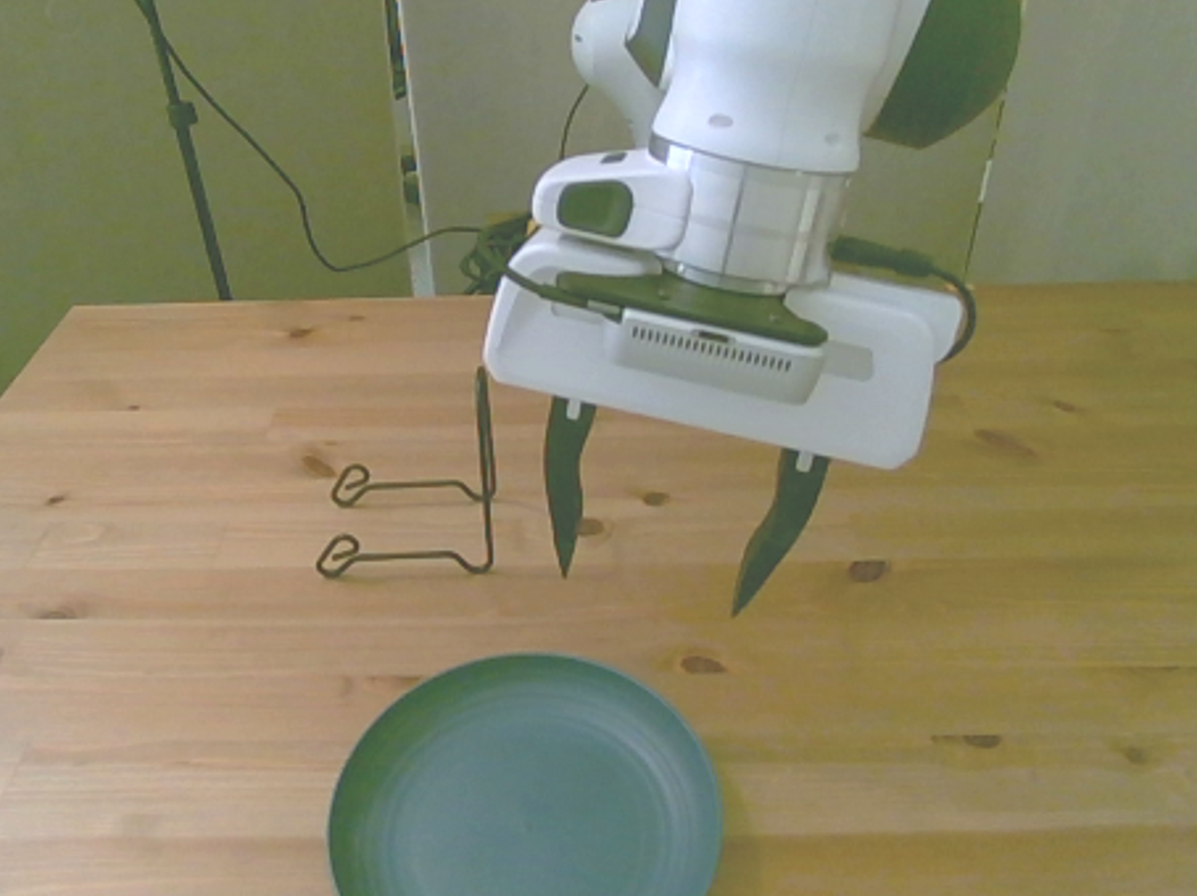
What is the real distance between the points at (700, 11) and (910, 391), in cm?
18.1
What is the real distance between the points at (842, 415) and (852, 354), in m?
0.03
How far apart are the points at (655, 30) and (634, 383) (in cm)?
15.3
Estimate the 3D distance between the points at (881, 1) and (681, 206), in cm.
10.3
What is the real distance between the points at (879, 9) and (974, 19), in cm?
9.9
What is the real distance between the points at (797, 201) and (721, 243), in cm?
3.3
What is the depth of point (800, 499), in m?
0.47
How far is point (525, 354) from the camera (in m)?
0.47
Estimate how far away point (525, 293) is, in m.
0.45
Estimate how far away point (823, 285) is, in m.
0.43
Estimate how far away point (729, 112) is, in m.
0.39
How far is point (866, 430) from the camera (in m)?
0.45
